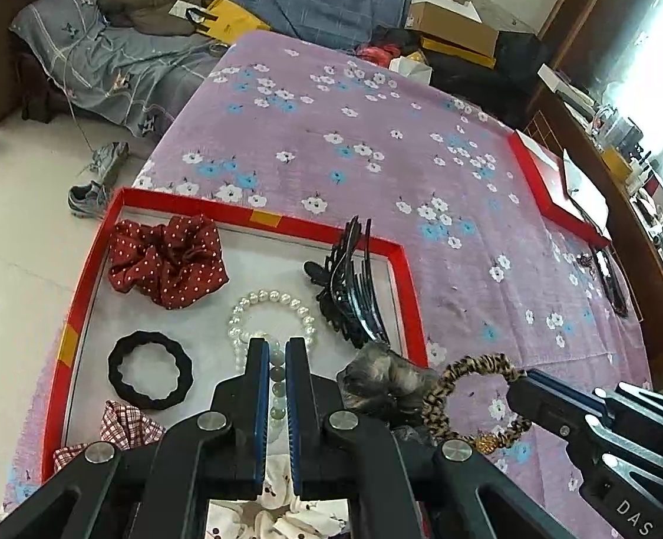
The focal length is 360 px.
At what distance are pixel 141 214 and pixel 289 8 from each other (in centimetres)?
146.7

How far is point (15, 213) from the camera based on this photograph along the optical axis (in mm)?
930

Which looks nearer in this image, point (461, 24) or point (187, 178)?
point (187, 178)

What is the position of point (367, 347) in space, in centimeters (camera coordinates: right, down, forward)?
(2.7, 5.6, 25.7)

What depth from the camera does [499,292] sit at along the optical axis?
417 mm

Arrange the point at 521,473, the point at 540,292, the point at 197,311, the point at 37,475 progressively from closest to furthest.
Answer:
the point at 37,475
the point at 197,311
the point at 521,473
the point at 540,292

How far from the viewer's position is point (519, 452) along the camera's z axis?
303mm

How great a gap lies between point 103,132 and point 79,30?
1.577 ft

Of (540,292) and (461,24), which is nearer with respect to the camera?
(540,292)

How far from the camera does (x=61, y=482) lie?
0.159 ft

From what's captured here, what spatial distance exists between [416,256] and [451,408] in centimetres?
16.6

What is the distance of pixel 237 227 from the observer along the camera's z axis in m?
0.302

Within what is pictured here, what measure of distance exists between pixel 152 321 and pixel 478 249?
0.387 metres

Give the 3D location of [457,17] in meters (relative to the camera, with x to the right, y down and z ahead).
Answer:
(0.516, -0.928, 1.067)

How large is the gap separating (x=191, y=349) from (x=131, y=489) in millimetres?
186

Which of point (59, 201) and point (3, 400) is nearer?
point (3, 400)

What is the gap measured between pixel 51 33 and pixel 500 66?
184.5cm

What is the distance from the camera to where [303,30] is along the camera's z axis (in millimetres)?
1326

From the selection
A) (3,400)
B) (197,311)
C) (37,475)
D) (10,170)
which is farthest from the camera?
(10,170)

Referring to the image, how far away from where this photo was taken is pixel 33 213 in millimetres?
963

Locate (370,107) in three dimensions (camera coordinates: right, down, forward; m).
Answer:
(0.070, -0.260, 0.547)

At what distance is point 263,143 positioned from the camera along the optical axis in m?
0.399

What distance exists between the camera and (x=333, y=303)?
29.0cm
